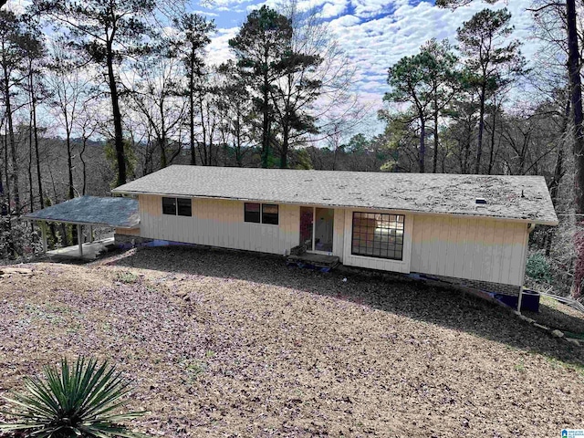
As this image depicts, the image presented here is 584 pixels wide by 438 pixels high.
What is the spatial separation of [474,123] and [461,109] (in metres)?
1.71

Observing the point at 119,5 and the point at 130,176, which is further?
the point at 130,176

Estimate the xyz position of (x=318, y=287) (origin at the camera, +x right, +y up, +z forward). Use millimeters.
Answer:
(763, -1953, 10367)

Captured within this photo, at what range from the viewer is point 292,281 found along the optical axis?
1086 centimetres

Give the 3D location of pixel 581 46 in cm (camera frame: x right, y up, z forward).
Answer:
(975, 582, 1231)

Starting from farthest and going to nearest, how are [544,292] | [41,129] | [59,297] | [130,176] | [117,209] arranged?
[130,176] → [41,129] → [117,209] → [544,292] → [59,297]

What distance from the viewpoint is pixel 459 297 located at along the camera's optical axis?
1022 cm

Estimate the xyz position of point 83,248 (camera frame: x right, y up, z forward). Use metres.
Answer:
(-9.33, -1.33, 16.36)

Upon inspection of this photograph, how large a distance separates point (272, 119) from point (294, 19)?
635 centimetres

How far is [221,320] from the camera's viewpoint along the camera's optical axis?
7.81 metres

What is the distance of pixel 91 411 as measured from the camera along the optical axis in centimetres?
363

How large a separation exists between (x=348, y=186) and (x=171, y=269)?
6.66m

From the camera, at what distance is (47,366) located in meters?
4.37

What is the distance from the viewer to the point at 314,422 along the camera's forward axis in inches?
183

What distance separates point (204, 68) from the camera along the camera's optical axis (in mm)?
24234

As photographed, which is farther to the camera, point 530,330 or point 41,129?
point 41,129

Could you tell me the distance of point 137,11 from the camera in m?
15.3

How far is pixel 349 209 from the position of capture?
11.2m

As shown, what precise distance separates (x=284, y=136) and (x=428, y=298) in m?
17.0

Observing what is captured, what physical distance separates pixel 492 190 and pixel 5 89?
78.6 feet

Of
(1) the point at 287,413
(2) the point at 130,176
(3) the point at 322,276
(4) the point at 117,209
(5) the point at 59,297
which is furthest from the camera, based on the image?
(2) the point at 130,176

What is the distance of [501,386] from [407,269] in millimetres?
4955

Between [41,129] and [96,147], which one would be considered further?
[96,147]
